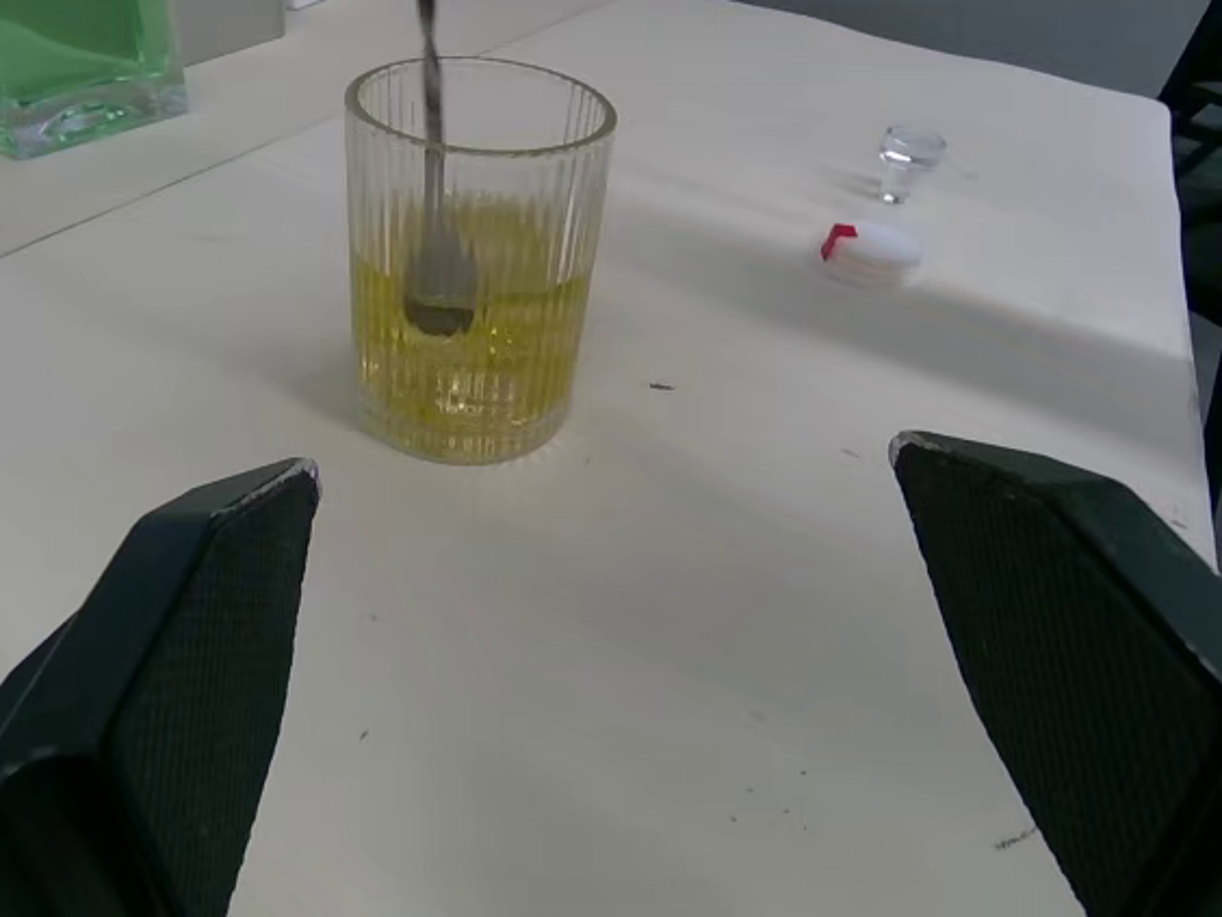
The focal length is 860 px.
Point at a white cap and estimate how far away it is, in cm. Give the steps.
Pixel: (867, 254)
Edge pixels: (819, 250), (921, 257)
Size in pixels = sqrt((921 - 819)^2 + (257 - 250)^2) = 102 px
True size ≈ 4.2 cm
Depth = focal length * true size / size in pixels = 860 * 4.2 / 102 = 35.4 cm
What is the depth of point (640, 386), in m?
0.283
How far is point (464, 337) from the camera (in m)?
0.226
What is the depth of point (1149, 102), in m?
0.593
